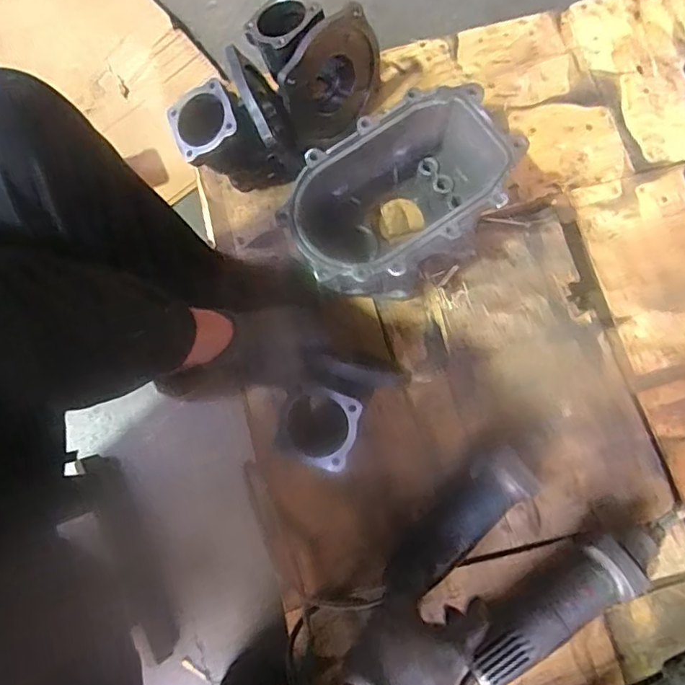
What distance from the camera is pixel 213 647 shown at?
0.718m

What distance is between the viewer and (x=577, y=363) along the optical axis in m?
0.672

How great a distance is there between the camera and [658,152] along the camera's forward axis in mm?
713

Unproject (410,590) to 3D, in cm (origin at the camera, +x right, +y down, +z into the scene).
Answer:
(7.4, 27.2, 59.5)

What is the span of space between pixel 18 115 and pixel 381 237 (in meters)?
0.451

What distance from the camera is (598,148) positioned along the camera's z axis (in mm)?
720

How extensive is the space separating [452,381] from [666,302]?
0.934 ft

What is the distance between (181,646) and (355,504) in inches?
12.01

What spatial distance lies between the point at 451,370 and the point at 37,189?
487mm

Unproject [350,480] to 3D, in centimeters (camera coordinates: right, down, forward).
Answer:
(0.9, 16.7, 65.6)

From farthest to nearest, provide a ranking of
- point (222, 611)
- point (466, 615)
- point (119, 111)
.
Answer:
point (119, 111) > point (222, 611) > point (466, 615)

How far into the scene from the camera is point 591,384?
66.5 cm

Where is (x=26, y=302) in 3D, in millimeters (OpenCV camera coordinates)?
(-205, -26, 348)

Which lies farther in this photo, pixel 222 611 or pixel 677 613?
pixel 222 611

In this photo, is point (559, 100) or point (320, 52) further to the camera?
point (559, 100)

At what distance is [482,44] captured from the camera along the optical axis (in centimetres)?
75.6

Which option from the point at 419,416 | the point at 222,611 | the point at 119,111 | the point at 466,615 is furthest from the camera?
the point at 119,111

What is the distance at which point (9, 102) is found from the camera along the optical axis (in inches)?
14.03

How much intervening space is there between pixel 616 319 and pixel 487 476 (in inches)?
10.37

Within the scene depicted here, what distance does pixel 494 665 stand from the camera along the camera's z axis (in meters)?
0.547

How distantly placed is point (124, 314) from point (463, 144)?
0.445 metres

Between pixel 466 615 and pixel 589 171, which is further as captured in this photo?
pixel 589 171

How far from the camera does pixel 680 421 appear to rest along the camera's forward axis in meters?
0.641
